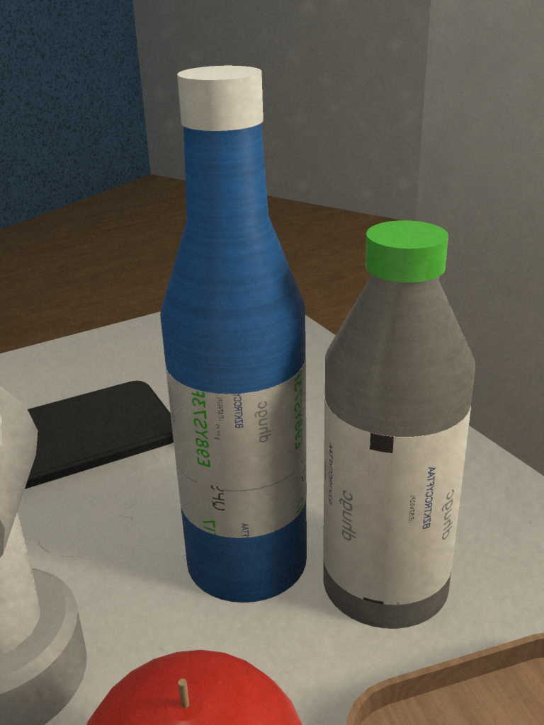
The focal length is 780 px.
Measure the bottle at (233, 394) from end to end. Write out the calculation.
Actual span ≈ 23.4 cm
Endpoints: (229, 65), (236, 601)
Apparent span = √((236 - 229)² + (601 - 65)²) = 536 px
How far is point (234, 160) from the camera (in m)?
0.278
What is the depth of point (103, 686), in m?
0.326
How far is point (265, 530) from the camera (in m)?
0.345
